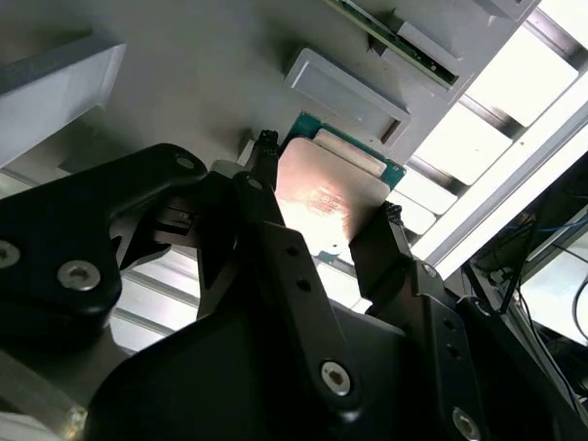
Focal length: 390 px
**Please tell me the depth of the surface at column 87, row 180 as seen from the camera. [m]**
0.083m

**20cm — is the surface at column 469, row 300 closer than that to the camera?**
yes

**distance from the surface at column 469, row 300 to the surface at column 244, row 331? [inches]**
2.8in

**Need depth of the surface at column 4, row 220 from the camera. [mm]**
66mm

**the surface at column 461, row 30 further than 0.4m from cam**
no

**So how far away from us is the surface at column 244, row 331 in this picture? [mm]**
73mm

